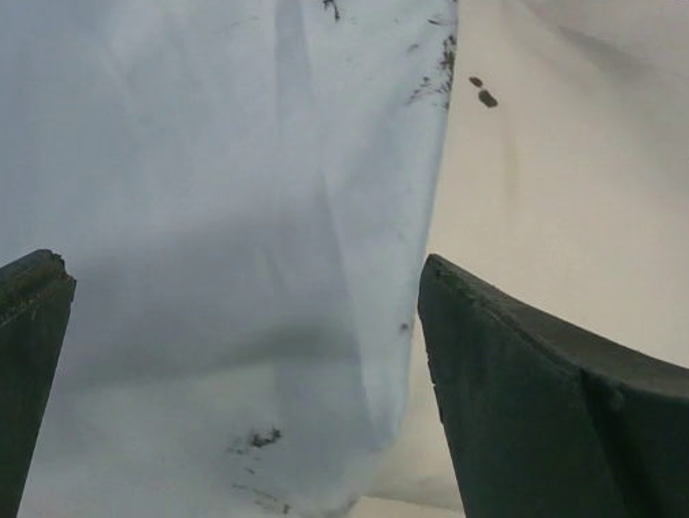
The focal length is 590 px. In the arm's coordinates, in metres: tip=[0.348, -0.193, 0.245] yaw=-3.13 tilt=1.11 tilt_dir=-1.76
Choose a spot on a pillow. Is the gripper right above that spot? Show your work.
Pillow: pixel (639, 218)
Spot straight below the gripper: (181, 275)
Offset right in the picture ≈ 0.215 m
Offset up in the picture ≈ 0.032 m
Picture right, in the arm's axes = (cos(yaw), sin(yaw)) = (cos(-3.13), sin(-3.13)) = (-1.000, -0.012)
Picture up, in the arm's axes = (-sin(yaw), cos(yaw)) = (0.012, -1.000)
Move = offset right · picture right + offset up · picture up = 0.215 · (-1.000, -0.012) + 0.032 · (0.012, -1.000) = (-0.215, -0.035) m
Target = tip + move = (0.348, -0.193) + (-0.215, -0.035) = (0.133, -0.228) m
Length of the move = √((-0.215)² + (-0.035)²) = 0.218 m
Lined up (within 0.02 m)? 0.218 ≥ 0.02, so no
